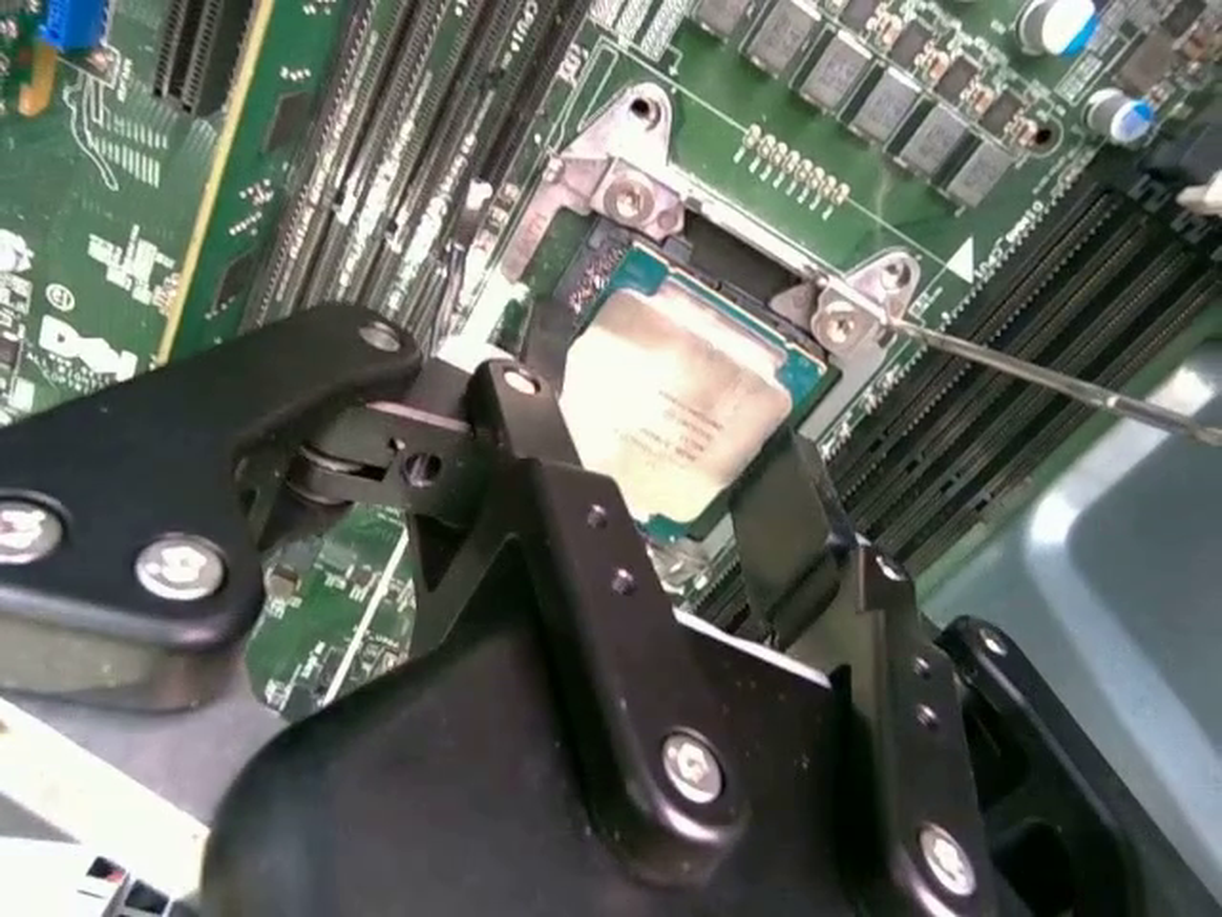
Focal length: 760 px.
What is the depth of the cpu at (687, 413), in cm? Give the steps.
True size ≈ 4.4 cm
Opposite edges: (577, 338), (753, 459)
Size in the image = √((753 - 577)² + (459 - 338)²) = 214 px
Depth = focal length · true size / size in the image = 760 · 4.4 / 214 = 15.6 cm
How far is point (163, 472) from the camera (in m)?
0.068
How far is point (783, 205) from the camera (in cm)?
13.6
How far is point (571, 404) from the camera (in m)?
0.147
